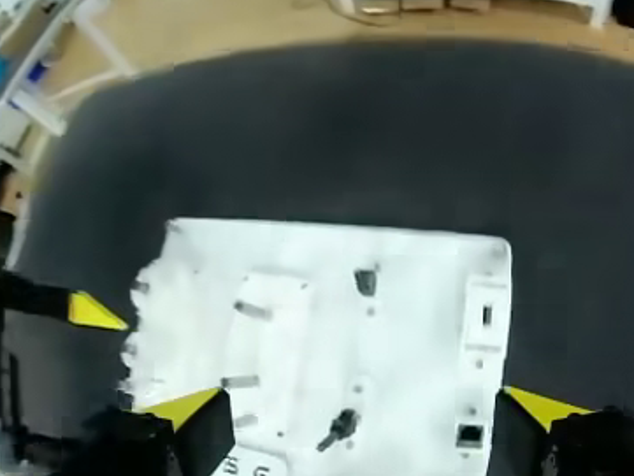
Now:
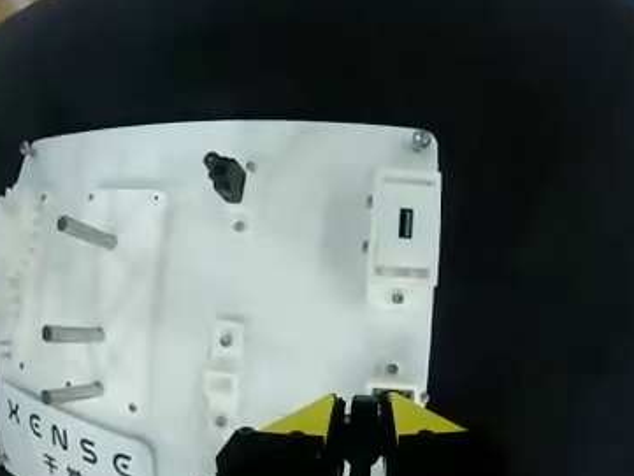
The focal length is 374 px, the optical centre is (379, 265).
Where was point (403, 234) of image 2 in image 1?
[484, 322]
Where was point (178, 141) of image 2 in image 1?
[317, 241]
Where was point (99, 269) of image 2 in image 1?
[258, 335]
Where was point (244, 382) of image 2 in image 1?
[369, 417]
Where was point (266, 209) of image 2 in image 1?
[390, 301]
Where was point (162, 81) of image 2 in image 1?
[295, 186]
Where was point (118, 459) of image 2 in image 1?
[258, 471]
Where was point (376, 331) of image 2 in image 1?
[463, 386]
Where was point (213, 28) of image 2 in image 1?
[332, 141]
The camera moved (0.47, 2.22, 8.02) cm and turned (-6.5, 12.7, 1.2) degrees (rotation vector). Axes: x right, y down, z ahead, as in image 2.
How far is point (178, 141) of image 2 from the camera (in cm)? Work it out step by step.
Match in image 1: (317, 241)
Lens distortion: too large to triangulate
Depth ~ 17.5 cm
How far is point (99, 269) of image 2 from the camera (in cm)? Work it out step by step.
Match in image 1: (258, 335)
Lens distortion: too large to triangulate
Depth ~ 15.9 cm
